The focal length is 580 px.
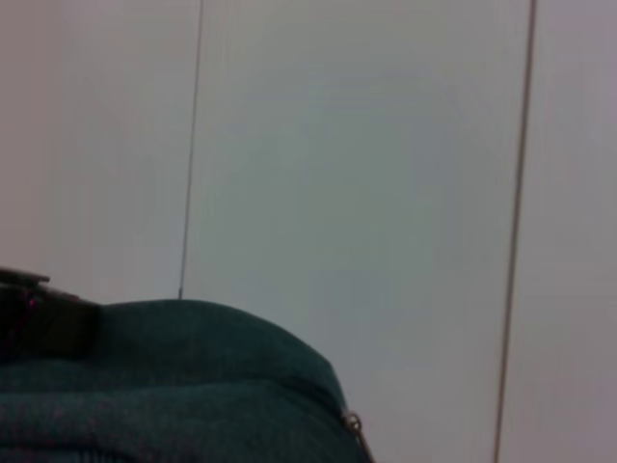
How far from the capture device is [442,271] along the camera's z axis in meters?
0.45

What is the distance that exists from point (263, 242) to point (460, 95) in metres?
0.24

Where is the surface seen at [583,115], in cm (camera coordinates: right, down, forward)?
(18.0, -8.0, 39.5)

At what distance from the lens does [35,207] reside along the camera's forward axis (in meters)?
0.91

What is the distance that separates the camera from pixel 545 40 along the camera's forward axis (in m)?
0.41

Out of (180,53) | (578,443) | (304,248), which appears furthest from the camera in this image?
(180,53)

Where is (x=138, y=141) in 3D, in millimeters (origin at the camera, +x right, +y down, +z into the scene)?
(-220, -115, 731)

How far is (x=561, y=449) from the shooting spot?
39.3 centimetres

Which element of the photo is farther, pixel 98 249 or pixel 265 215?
pixel 98 249

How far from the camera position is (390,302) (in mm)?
479

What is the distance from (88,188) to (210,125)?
0.26 meters

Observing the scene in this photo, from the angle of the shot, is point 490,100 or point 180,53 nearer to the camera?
point 490,100

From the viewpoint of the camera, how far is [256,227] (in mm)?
587

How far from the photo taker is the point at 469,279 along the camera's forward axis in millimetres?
437

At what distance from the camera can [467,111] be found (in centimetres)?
44.5

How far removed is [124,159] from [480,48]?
48.2 cm

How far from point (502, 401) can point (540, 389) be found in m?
0.03

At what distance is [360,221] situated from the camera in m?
0.50

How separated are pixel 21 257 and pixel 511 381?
2.625 ft

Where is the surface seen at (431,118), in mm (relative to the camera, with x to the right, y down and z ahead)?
(92, -92, 464)

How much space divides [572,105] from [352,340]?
252 millimetres

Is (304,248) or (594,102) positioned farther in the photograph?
(304,248)

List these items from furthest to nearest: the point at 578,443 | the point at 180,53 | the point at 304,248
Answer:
the point at 180,53, the point at 304,248, the point at 578,443
